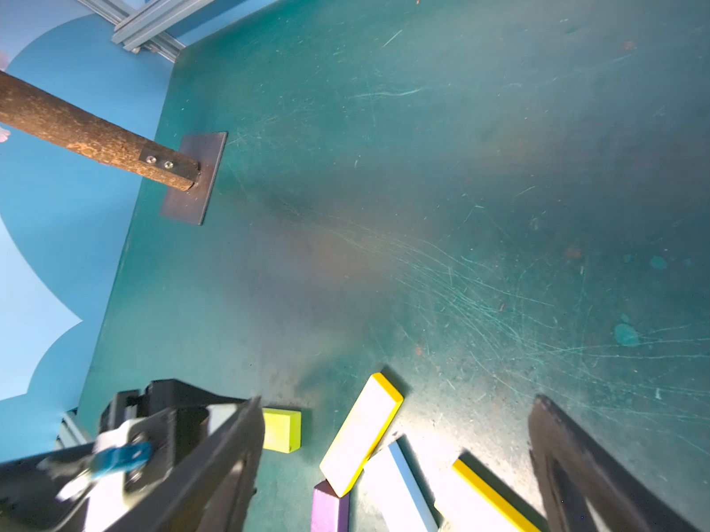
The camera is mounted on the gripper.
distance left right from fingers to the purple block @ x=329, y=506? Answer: About 5.1 centimetres left, I think.
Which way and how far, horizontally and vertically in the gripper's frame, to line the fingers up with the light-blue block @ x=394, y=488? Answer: Go 0.3 centimetres right and 16.4 centimetres down.
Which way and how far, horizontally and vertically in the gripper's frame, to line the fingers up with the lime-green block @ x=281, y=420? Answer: Shift 10.5 centimetres left and 17.4 centimetres down.
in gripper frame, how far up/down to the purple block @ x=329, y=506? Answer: Move 19.8 centimetres down.
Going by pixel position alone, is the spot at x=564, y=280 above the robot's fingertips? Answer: Yes.
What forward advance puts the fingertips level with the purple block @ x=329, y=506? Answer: Roughly 7.2 centimetres.
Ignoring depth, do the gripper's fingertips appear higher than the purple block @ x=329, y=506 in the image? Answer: Yes.
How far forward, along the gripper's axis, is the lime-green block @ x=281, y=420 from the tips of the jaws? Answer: 12.8 centimetres.
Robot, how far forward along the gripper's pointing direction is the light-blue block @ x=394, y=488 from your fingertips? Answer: 6.7 centimetres ahead.
